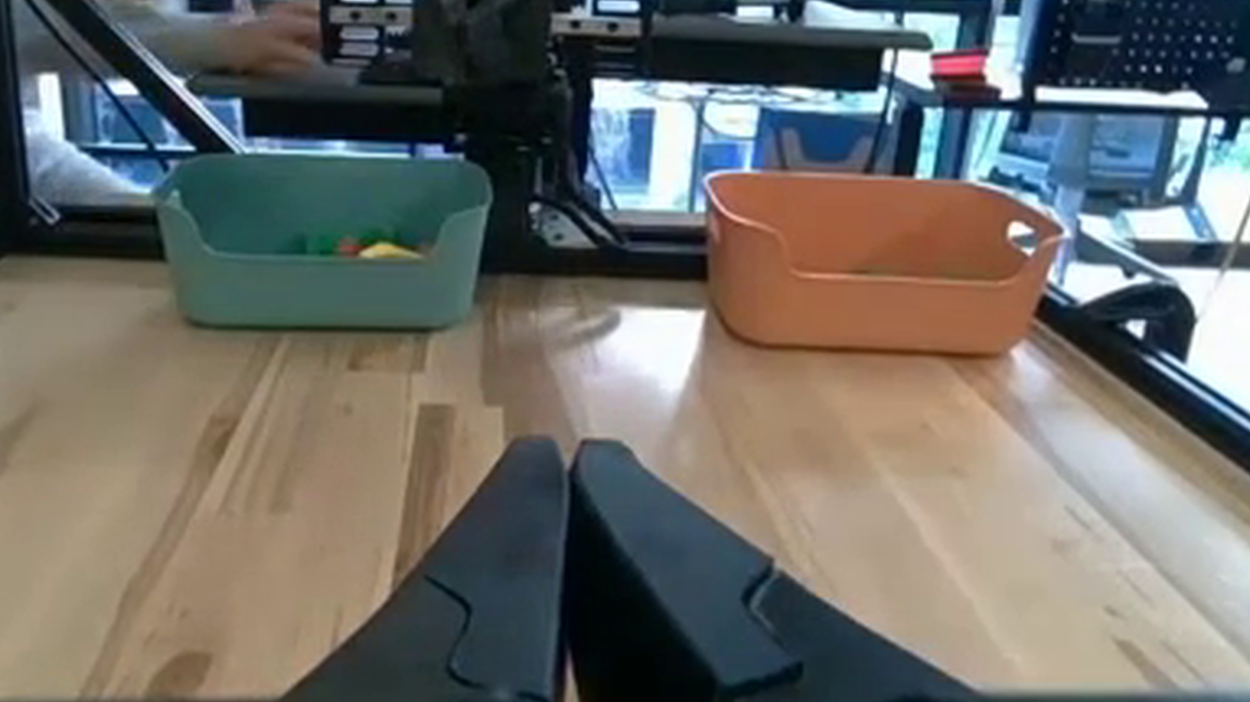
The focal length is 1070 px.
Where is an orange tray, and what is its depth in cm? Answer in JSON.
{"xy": [853, 230], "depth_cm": 73.7}
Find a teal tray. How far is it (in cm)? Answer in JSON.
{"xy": [249, 204], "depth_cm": 72.5}
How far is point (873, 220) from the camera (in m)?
0.735
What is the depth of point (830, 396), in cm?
58.3
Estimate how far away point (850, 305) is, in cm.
62.2
